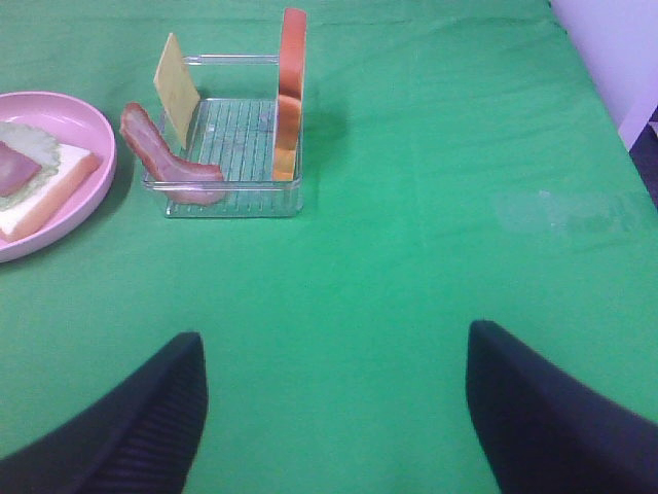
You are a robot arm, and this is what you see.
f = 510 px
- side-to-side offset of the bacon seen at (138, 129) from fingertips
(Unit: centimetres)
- 14.9 centimetres left.
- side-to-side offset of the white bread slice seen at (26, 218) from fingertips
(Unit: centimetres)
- 24.8 centimetres left.
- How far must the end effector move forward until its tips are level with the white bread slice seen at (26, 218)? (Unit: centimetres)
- 31.5 centimetres.
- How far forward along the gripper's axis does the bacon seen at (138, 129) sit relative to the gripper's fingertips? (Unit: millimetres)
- 326 millimetres.
